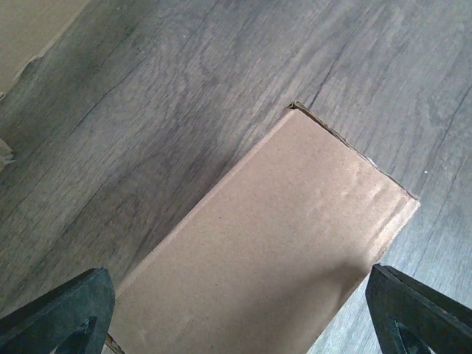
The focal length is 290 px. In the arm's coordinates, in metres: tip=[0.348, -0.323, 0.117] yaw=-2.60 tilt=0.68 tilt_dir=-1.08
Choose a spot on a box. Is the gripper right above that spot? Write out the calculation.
Box: at (258, 268)
Where the gripper would land: (240, 283)
Offset right in the image ≈ 0.007 m
Offset up in the image ≈ 0.005 m
Image right, in the arm's axes = (cos(yaw), sin(yaw)) = (cos(-2.60), sin(-2.60)) = (-0.857, -0.516)
Image up, in the arm's axes = (-sin(yaw), cos(yaw)) = (0.516, -0.857)
Move = offset right × image right + offset up × image up = 0.007 × (-0.857, -0.516) + 0.005 × (0.516, -0.857) = (-0.003, -0.008) m
Target = tip + move = (0.348, -0.323) + (-0.003, -0.008) = (0.345, -0.331) m
Distance to move = √((-0.003)² + (-0.008)²) = 0.009 m
Lined up (within 0.02 m)? 0.009 < 0.02, so yes
